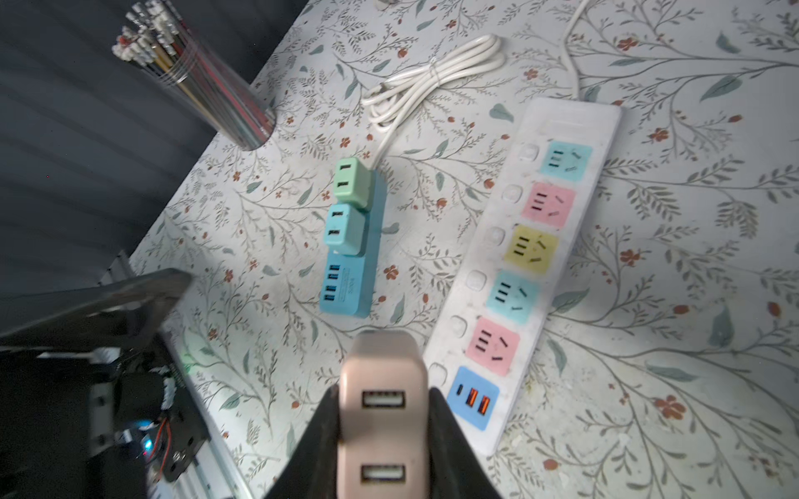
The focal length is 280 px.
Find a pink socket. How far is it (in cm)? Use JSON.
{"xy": [550, 201], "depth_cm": 24.6}
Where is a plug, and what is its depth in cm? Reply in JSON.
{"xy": [345, 224], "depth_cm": 26.8}
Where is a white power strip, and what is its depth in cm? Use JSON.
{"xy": [495, 309], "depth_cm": 23.8}
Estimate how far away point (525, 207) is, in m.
0.253
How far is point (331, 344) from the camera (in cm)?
32.0
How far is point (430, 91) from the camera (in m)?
0.354
